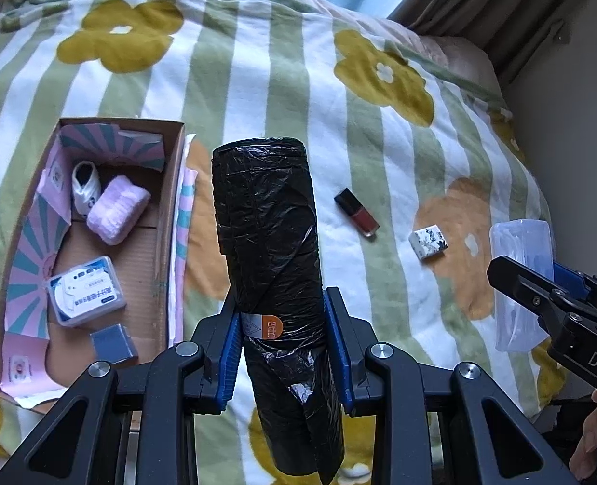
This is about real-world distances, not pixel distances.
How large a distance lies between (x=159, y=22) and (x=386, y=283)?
65.3cm

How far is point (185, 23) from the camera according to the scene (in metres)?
0.447

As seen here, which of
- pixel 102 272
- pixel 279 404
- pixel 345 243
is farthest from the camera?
pixel 345 243

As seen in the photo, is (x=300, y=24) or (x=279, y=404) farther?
(x=300, y=24)

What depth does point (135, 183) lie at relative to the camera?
1.214ft

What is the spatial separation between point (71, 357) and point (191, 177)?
0.288 m

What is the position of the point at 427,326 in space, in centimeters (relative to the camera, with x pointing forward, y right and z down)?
(42.2, 20.1, 13.3)

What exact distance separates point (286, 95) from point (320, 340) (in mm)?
455

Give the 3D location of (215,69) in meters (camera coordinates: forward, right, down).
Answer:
(0.438, -0.141, -0.297)

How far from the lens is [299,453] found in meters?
0.102

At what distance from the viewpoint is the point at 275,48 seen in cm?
49.8

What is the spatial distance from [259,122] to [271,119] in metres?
0.022

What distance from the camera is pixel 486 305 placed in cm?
48.5

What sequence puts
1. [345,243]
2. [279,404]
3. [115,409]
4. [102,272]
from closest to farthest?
[115,409], [279,404], [102,272], [345,243]

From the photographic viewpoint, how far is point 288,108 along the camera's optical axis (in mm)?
455

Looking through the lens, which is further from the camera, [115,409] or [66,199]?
[66,199]

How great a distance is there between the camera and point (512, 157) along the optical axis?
619 mm

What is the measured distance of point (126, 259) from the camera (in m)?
0.341

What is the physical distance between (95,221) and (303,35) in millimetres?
556

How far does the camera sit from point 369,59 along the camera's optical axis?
0.575 m

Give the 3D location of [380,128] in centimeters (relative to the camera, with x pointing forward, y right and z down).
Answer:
(49.8, 15.0, -20.4)

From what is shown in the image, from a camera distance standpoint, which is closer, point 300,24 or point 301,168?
point 301,168

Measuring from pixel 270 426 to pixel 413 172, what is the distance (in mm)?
516
